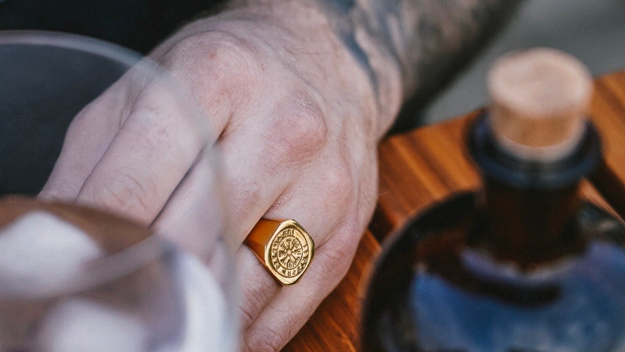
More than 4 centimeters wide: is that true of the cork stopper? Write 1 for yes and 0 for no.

0

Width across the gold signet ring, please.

approx. 2.2 centimeters

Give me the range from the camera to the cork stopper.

approx. 30.7 centimeters

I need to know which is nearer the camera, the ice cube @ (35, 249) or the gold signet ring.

the ice cube

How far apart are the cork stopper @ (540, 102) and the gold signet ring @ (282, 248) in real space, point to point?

approx. 17.4 centimeters

